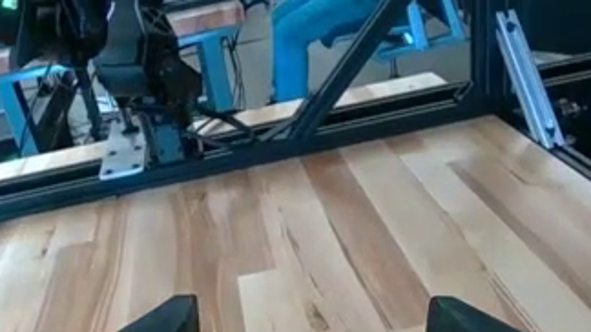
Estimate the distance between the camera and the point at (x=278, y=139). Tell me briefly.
It's 25.9 inches away.

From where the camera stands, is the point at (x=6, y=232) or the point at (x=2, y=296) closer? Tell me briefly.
The closer one is the point at (x=2, y=296).

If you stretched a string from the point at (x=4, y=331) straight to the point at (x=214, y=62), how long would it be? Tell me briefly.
They're about 40.7 inches apart.

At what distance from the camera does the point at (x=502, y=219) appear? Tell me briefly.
That's 19.3 inches.

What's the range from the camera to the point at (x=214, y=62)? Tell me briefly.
I'd say 55.7 inches.

